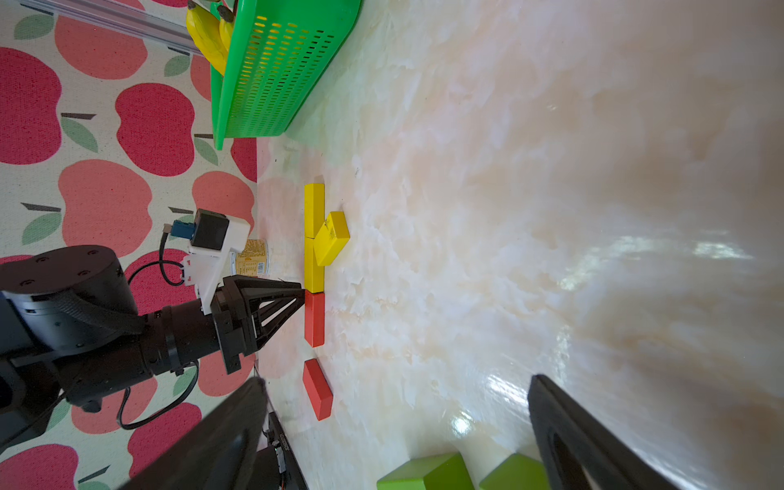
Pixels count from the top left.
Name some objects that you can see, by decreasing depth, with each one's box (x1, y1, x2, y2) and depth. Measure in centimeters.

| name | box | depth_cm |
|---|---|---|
| red block | [305, 290, 325, 347] | 32.7 |
| yellow block | [304, 183, 325, 238] | 32.4 |
| red block | [303, 359, 333, 421] | 31.6 |
| yellow banana | [186, 0, 227, 75] | 28.7 |
| yellow banana | [217, 4, 235, 51] | 28.2 |
| yellow block | [314, 212, 350, 266] | 27.9 |
| green plastic basket | [211, 0, 361, 149] | 25.9 |

